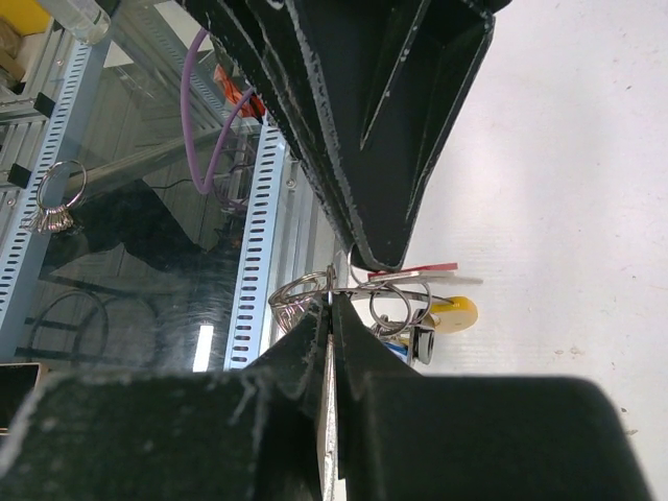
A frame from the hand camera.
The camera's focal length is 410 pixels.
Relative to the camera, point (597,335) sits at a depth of 13.3 inches.
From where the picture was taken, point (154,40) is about 24.7 inches away.
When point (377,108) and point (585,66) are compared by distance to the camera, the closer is point (377,108).
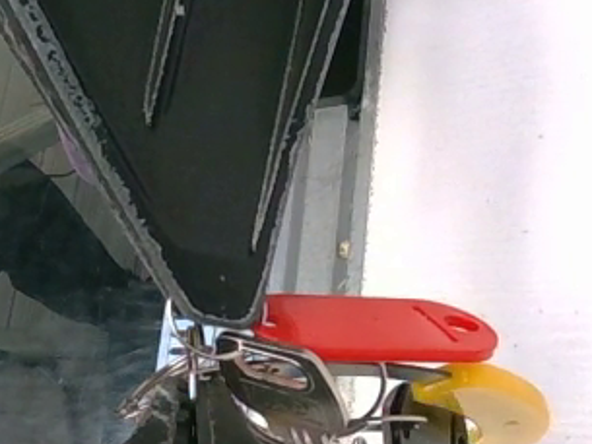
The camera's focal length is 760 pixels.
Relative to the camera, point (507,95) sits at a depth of 16.7 inches.
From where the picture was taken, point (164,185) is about 4.6 inches away.
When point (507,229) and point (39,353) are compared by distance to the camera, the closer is point (507,229).
